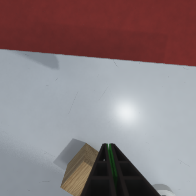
Q1. distance gripper fingertips→the block seen at 79,170? I need it in cm. Roughly is fine. Leave out the unit.
A1. 17

